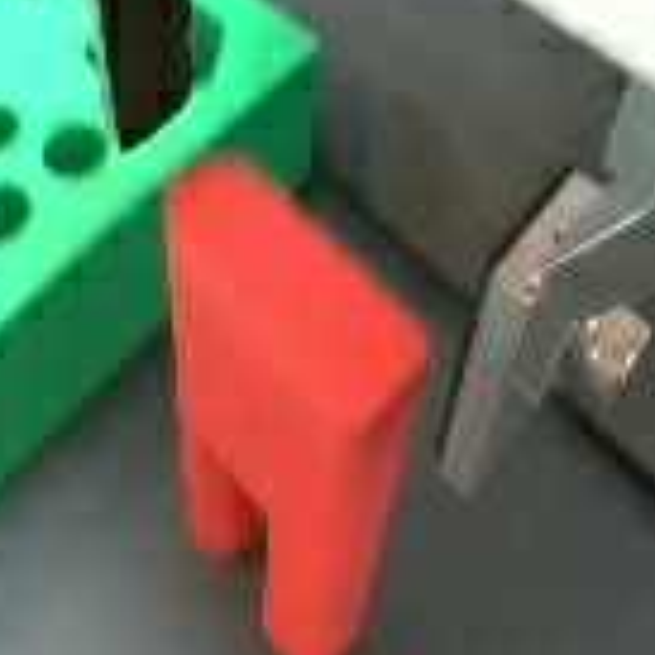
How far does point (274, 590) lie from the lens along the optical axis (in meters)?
0.199

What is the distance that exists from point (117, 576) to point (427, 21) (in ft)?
0.627

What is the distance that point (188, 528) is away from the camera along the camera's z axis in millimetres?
231

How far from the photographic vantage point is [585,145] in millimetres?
267

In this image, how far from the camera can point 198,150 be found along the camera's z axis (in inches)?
9.78

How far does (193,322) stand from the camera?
0.167 m

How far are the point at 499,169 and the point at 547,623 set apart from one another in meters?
0.121

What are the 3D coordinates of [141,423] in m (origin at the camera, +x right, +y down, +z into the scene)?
(-0.064, 0.025, 0.251)

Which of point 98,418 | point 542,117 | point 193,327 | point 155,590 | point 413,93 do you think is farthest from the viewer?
point 413,93

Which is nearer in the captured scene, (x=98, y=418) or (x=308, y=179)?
(x=98, y=418)

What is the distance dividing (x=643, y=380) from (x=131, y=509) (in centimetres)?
17.1

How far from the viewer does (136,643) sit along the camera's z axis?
0.698 ft

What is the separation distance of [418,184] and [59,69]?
0.136 meters

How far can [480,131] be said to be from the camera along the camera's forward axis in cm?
28.3

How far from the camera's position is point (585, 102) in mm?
267

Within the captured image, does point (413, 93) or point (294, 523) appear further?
point (413, 93)

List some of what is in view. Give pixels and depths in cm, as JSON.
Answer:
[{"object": "upright small red peg", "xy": [289, 408], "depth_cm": 15.0}]

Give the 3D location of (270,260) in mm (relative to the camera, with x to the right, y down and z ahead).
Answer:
(-12, -10, 155)
